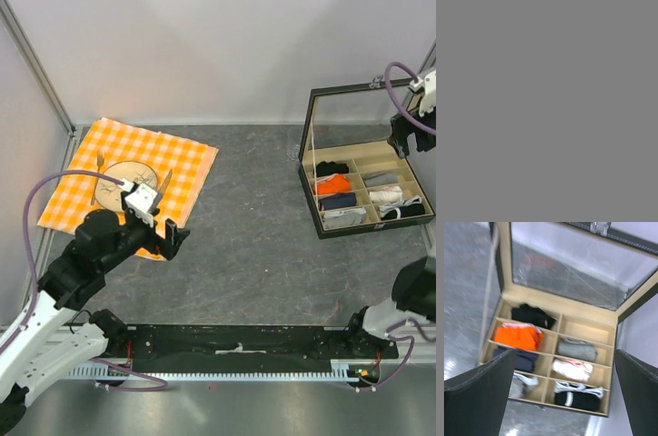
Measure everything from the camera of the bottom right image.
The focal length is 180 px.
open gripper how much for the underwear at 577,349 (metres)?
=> ~0.050 metres
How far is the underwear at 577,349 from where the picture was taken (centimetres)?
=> ~46.6 centimetres
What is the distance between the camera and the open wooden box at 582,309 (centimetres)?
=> ~49.3 centimetres
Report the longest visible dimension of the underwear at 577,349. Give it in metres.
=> ~0.112 metres
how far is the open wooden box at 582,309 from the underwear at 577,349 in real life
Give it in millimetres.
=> ~114 millimetres
